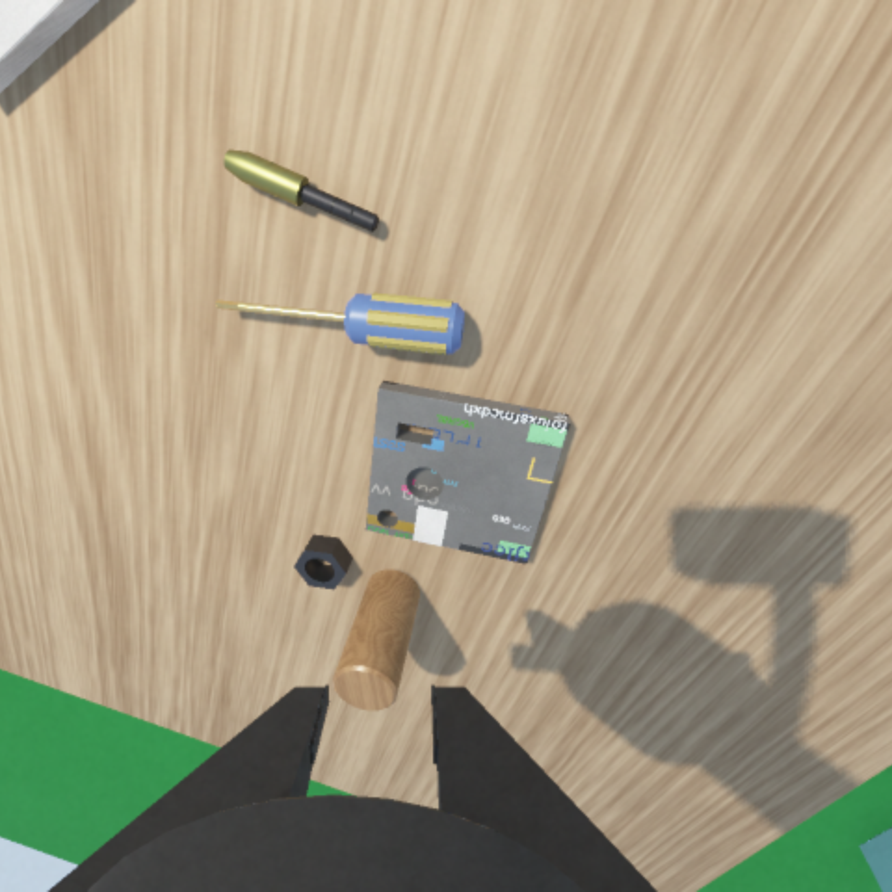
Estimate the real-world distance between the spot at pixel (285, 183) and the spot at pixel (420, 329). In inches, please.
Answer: approx. 2.8 inches
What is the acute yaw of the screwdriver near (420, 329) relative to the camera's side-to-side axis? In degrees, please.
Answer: approx. 5 degrees
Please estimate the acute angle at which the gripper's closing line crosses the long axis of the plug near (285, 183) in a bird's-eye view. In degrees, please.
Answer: approx. 21 degrees
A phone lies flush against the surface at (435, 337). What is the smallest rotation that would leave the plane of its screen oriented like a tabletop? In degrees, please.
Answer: approx. 8 degrees
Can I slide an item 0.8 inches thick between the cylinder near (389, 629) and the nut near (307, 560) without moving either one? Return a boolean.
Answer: false
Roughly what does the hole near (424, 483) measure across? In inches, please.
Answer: approx. 0.7 inches
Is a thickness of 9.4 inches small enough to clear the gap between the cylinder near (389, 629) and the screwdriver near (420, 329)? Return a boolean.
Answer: false
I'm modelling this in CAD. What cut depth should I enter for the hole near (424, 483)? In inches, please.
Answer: approx. 0.3 inches
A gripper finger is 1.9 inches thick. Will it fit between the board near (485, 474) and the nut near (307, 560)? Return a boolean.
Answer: false
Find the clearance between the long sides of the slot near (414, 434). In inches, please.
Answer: approx. 0.3 inches
